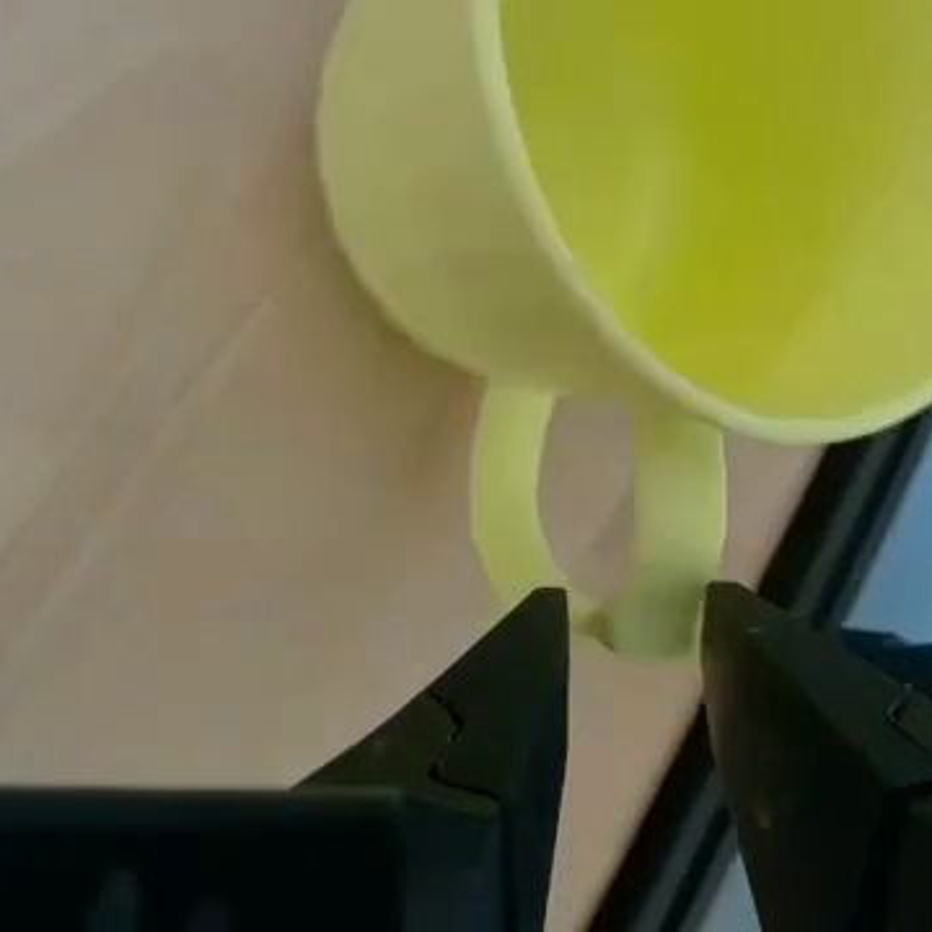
1. Along the gripper's forward direction, how far do the fingertips have left to the yellow-green mug in m?
0.074
2. Up or down, and how much, to bring the fingers in line with the yellow-green mug in the wrist camera picture in m? Positive means down.
-0.048
3. Would you say the yellow-green mug is left or right of the gripper?
right
4. To get my fingers lined up with the handle, which way and how far do I move sideways in m? Count right as positive.
0.003
